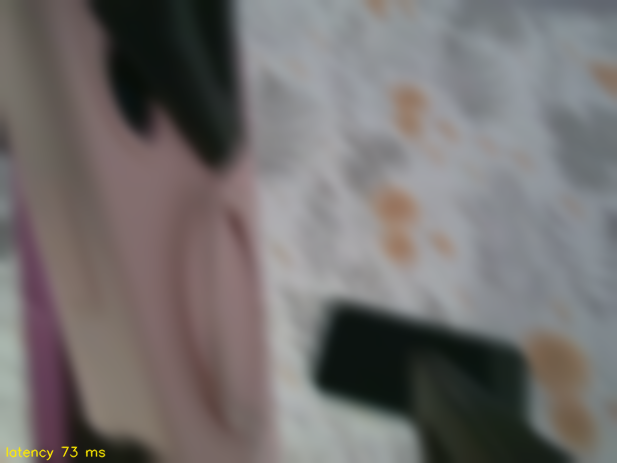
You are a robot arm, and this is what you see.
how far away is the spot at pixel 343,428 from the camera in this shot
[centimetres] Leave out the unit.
27.7
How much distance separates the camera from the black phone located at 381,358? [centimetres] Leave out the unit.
29.3
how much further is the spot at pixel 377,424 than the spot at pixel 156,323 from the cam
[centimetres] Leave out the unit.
21.7
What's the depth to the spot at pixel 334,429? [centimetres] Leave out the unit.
27.6
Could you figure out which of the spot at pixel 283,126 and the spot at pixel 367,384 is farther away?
spot at pixel 283,126
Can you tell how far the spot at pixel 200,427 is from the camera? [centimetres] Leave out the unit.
7.2
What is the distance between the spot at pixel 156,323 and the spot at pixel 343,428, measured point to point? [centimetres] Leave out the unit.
25.0
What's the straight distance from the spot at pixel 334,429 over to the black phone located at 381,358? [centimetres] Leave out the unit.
5.7
